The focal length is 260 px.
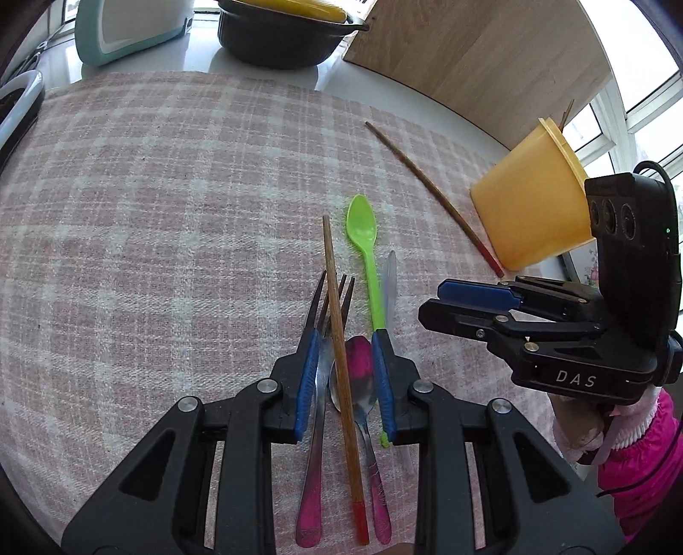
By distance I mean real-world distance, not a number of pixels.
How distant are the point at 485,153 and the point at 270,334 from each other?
0.461 m

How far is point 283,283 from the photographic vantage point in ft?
0.498

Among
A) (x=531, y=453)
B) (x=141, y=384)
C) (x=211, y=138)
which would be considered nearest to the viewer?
(x=531, y=453)

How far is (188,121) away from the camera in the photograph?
0.513ft

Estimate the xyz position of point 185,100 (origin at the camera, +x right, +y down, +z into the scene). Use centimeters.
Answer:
(-13.6, -14.6, 16.1)

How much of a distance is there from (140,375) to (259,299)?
0.270 ft

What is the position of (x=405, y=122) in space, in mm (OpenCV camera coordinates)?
(78, -185, 285)

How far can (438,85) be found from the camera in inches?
13.82

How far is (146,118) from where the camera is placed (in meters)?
0.140

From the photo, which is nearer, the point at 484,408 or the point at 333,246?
the point at 484,408

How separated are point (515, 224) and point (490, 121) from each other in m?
0.347

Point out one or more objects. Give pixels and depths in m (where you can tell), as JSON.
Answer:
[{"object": "red-tipped chopstick", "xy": [337, 342]}, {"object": "fork", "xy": [318, 427], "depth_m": 0.130}, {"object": "pink checked cloth", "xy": [171, 192], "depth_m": 0.136}, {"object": "pink-handled metal spoon", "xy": [359, 376], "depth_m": 0.143}, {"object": "wooden board", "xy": [470, 51]}]

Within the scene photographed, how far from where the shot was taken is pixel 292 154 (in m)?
0.189

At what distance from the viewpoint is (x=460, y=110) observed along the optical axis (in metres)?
0.403

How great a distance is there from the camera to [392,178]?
0.230m

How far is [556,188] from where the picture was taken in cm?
18.2

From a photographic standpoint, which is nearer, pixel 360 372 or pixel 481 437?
pixel 481 437

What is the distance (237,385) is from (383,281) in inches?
4.64
